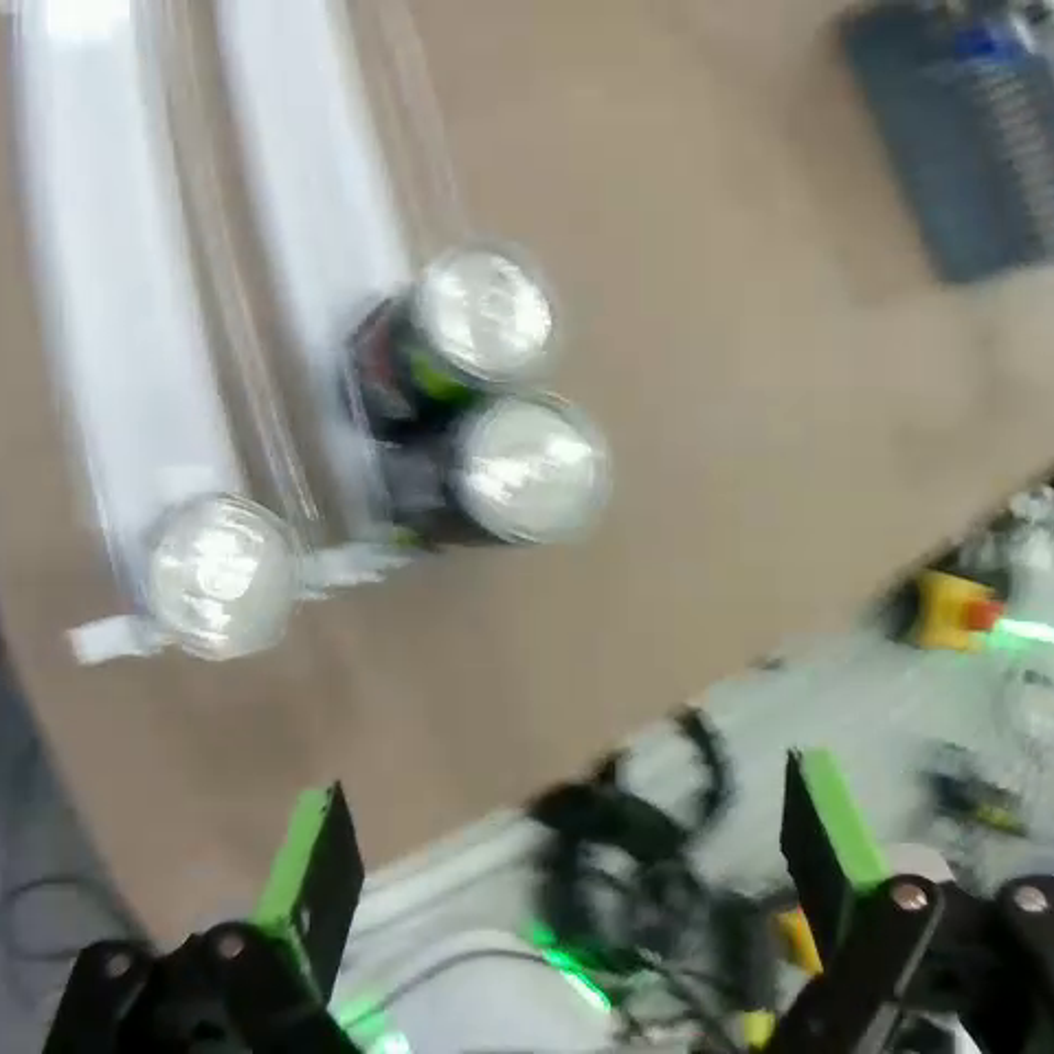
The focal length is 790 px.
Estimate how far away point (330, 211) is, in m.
0.39
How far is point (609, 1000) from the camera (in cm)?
56.4
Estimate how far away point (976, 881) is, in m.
0.87
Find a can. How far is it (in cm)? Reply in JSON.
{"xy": [517, 473], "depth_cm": 28.0}
